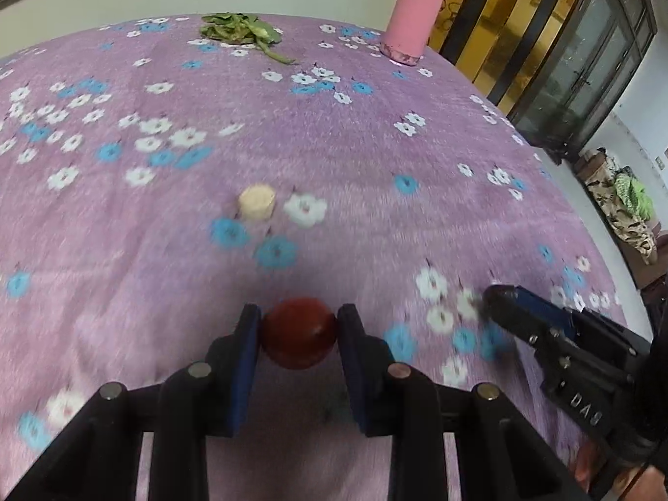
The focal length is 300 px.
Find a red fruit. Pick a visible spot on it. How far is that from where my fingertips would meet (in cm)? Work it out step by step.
Where the fingertips would meet: at (296, 313), depth ≈ 13.1 cm
Red fruit: at (297, 334), depth ≈ 10.2 cm
Ahead = object depth - fingertip depth = 10.2 - 13.1 = -2.9 cm
Right of the fingertips ≈ 0.0 cm
Down from the fingertips ≈ 0.0 cm
Total distance = sqrt(ahead^2 + right^2 + down^2) = sqrt((-2.9)^2 + 0.0^2 + 0.0^2) = 2.9 cm
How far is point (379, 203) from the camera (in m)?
0.207
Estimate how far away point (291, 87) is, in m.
0.274
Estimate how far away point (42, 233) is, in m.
0.141
